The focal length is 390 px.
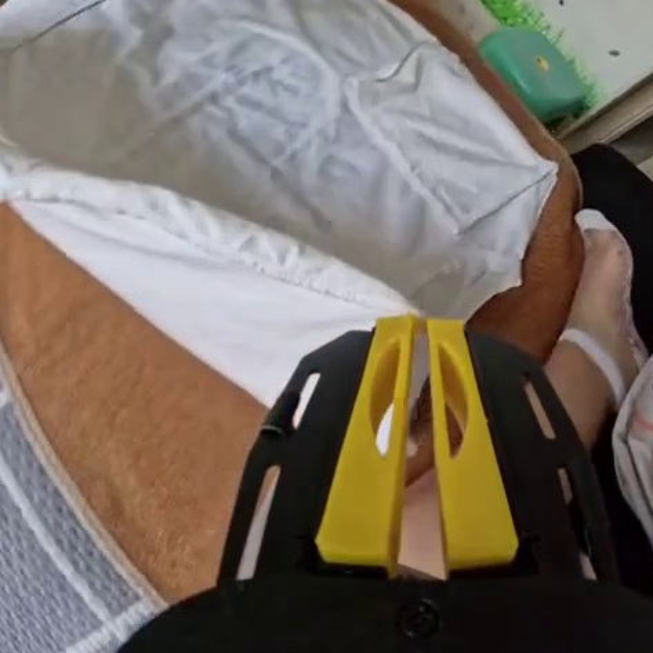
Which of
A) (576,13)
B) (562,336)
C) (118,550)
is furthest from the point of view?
(576,13)

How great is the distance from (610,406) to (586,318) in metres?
0.142

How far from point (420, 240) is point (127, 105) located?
0.460 metres

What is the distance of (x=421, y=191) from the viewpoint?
1.727 ft

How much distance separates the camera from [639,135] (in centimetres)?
124.2

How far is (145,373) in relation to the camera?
419 millimetres

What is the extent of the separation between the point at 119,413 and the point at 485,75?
79.4 cm

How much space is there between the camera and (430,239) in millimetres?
516

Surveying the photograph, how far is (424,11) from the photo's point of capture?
61.7cm

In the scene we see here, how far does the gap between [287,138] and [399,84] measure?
220 millimetres

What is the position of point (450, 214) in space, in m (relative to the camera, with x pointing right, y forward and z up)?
(0.175, 0.525, 0.163)

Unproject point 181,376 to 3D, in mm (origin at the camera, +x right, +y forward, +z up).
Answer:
(-165, 428, -54)

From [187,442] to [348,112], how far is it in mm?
500

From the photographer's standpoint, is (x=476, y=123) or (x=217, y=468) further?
(x=476, y=123)

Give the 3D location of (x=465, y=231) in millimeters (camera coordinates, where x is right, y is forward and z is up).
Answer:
(199, 526, 140)

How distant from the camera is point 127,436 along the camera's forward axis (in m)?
0.399

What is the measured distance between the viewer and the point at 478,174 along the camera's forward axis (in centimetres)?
54.7

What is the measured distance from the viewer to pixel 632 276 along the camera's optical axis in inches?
18.84

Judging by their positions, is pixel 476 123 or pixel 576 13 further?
pixel 576 13

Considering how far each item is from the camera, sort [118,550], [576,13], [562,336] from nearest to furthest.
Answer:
1. [118,550]
2. [562,336]
3. [576,13]

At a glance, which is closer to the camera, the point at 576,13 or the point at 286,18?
the point at 286,18

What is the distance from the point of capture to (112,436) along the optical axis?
0.395 meters

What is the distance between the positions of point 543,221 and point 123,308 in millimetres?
621
